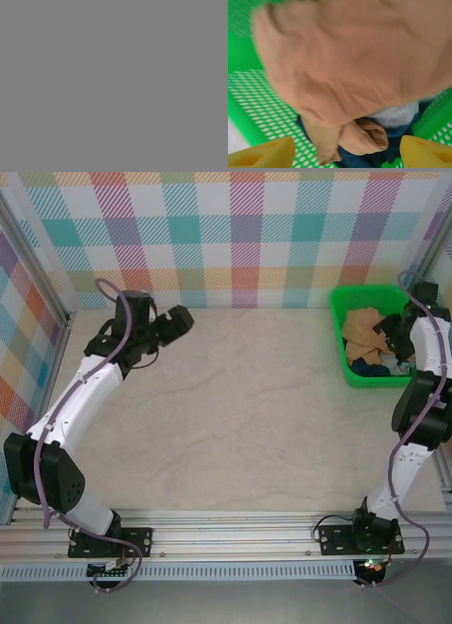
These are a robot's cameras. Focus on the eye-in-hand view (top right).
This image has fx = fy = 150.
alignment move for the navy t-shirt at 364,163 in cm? 2.4 centimeters to the right; 9.0 centimeters down
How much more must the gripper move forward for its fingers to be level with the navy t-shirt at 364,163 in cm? 5.2 centimeters
